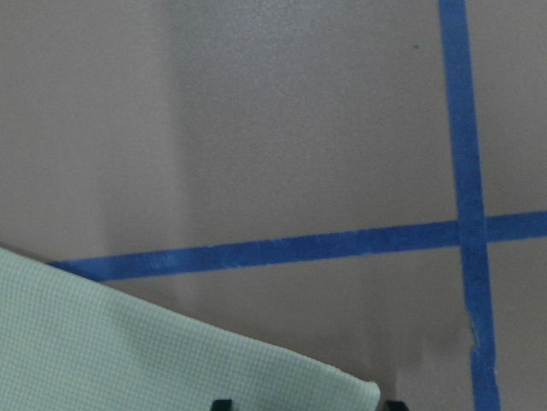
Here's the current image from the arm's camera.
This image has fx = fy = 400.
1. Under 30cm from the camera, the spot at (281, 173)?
Yep
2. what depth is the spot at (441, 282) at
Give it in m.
0.155m
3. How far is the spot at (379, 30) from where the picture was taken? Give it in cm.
15.2cm
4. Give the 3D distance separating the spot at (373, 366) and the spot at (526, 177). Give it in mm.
94mm
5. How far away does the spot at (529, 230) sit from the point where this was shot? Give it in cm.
15.2cm
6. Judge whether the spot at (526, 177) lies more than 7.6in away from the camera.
Nope
